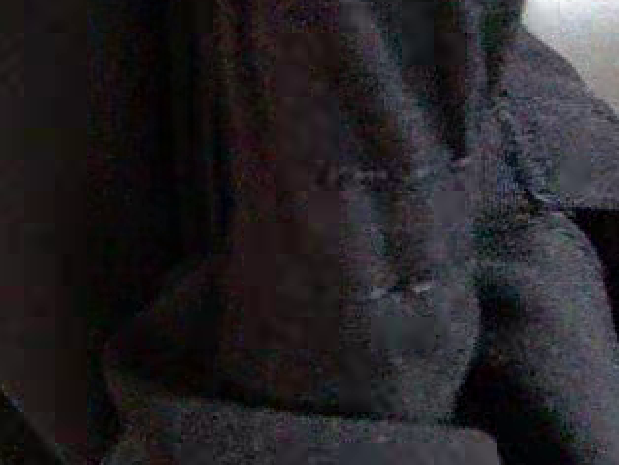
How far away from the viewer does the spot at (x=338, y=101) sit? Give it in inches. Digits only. 2.4
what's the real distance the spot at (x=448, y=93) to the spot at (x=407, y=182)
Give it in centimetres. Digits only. 0.8
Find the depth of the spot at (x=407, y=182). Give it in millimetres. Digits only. 61
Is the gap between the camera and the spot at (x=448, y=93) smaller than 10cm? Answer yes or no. yes
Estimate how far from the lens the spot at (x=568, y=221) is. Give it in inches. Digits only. 3.2
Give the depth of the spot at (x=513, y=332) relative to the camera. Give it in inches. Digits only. 2.8
